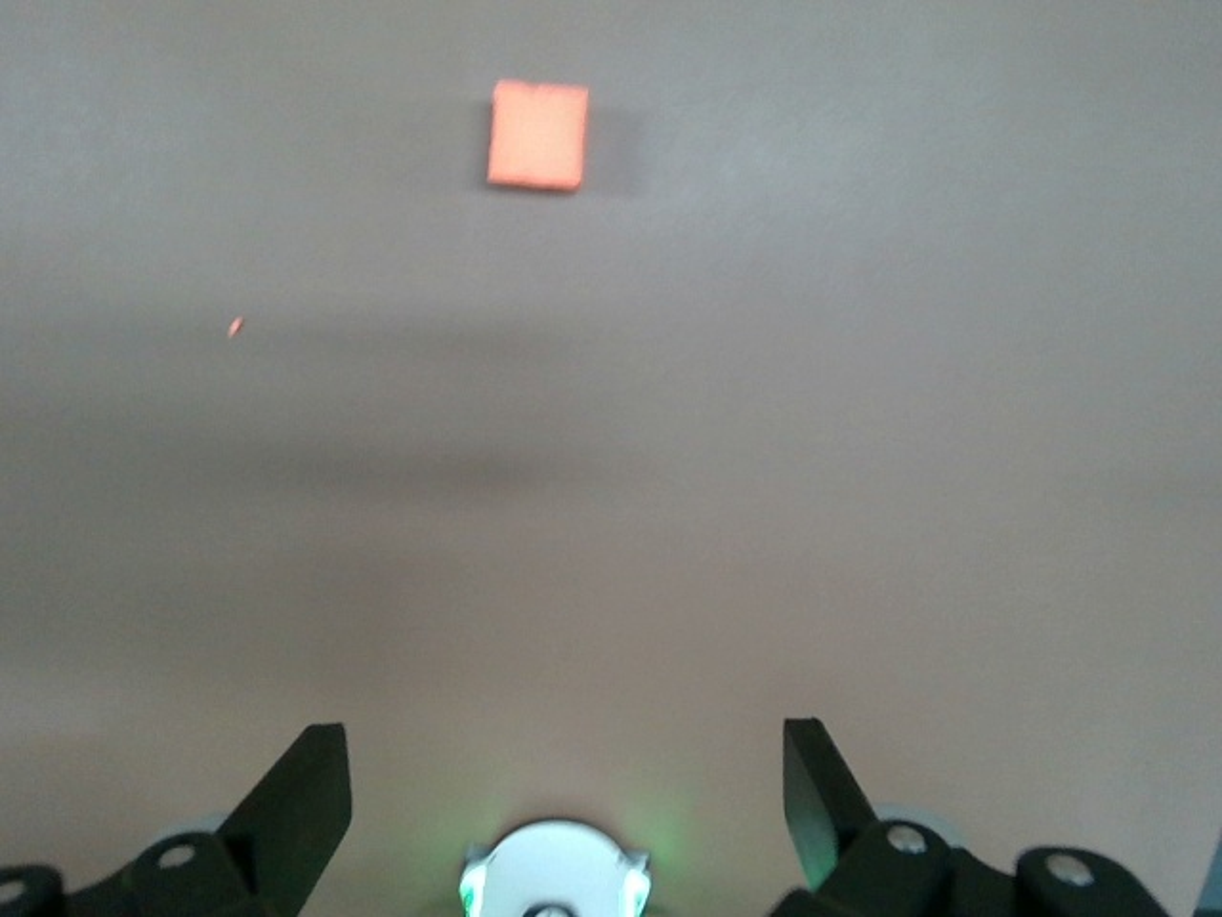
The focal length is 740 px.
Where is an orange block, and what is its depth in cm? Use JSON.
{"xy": [537, 151], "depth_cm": 51.7}
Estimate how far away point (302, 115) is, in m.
0.543
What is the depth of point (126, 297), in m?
0.583
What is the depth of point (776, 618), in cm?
66.9
